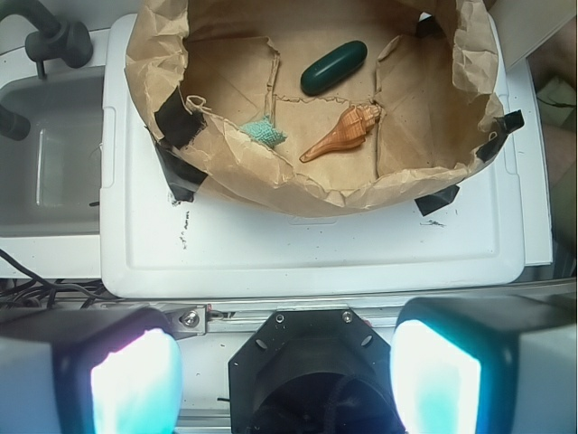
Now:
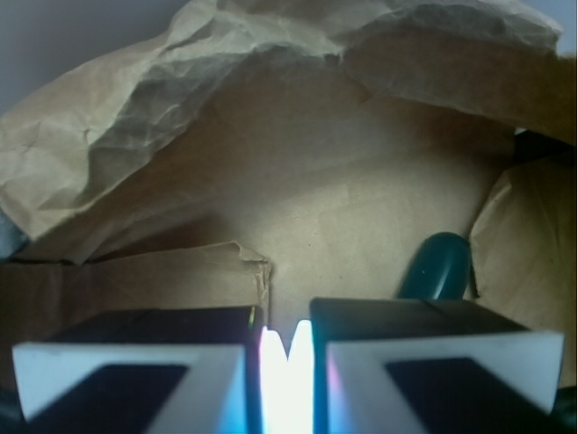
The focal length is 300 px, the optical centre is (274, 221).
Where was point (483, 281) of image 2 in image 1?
[380, 86]
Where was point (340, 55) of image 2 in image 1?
out of view
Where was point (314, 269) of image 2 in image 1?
[301, 67]
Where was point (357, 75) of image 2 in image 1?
out of view
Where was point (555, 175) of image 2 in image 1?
[432, 45]
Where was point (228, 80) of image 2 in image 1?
out of view
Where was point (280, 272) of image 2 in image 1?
[284, 65]
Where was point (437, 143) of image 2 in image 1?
[377, 20]
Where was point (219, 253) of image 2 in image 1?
[255, 48]
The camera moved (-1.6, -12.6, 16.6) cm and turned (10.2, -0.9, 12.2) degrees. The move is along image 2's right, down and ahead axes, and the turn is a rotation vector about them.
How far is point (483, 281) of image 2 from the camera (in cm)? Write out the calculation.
In image 1: (380, 86)
Lens distortion: too large to triangulate
Depth by eye ≈ 13.9 cm
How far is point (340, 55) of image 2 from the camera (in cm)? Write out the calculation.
In image 1: out of view, so can't triangulate
Depth by eye ≈ 8.0 cm
